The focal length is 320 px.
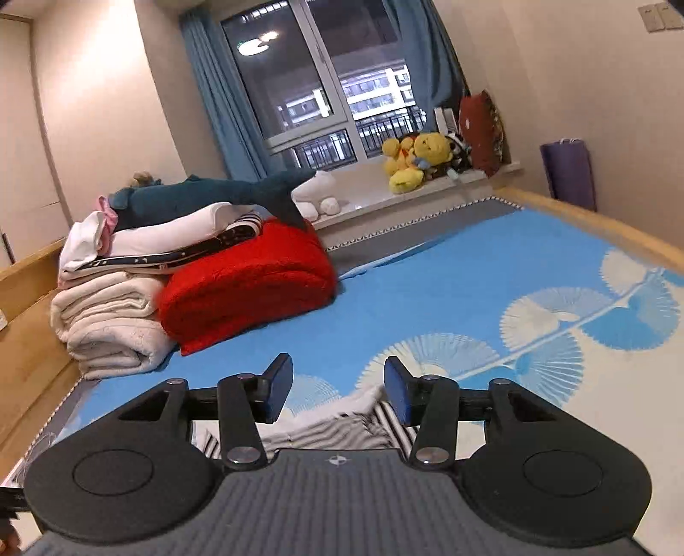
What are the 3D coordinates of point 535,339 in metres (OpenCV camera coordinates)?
(0.368, 0.097, 0.512)

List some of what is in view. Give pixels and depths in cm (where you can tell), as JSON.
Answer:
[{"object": "teal plush shark", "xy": [205, 195], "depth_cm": 100.6}, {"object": "wide bed", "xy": [449, 273], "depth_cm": 85.9}, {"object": "purple bag", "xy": [568, 170], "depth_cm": 97.0}, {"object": "large window", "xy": [316, 81]}, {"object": "red blanket", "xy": [248, 282], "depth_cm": 88.3}]

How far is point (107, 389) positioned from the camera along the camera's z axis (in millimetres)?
909

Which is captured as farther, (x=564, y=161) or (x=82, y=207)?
(x=82, y=207)

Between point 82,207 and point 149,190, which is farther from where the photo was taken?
point 82,207

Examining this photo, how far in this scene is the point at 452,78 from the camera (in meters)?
1.527

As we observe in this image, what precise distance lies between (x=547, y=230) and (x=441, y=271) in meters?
0.383

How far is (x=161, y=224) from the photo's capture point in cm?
98.5

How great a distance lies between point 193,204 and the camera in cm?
100.5

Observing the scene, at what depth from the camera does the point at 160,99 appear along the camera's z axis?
1.122 metres

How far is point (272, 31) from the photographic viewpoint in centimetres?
166.9

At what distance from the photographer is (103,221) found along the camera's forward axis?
93.7 centimetres

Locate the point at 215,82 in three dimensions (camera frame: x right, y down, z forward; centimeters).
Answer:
(-77.3, -127.9, 159.4)

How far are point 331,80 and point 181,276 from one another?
1.702 meters

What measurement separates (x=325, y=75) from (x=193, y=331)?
1836 mm

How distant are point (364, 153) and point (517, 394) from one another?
220.3cm

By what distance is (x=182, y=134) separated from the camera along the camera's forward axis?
130.2cm

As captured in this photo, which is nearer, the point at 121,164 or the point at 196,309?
the point at 196,309
